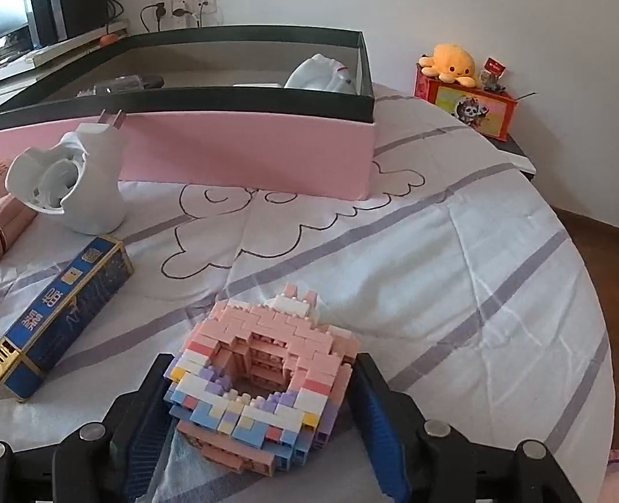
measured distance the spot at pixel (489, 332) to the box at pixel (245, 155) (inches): 6
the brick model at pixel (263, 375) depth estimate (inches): 4
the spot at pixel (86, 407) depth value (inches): 4
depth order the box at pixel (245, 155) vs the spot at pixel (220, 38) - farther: spot at pixel (220, 38)
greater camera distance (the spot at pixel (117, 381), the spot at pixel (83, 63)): spot at pixel (83, 63)
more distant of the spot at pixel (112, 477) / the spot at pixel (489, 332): spot at pixel (489, 332)
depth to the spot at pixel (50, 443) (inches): 3
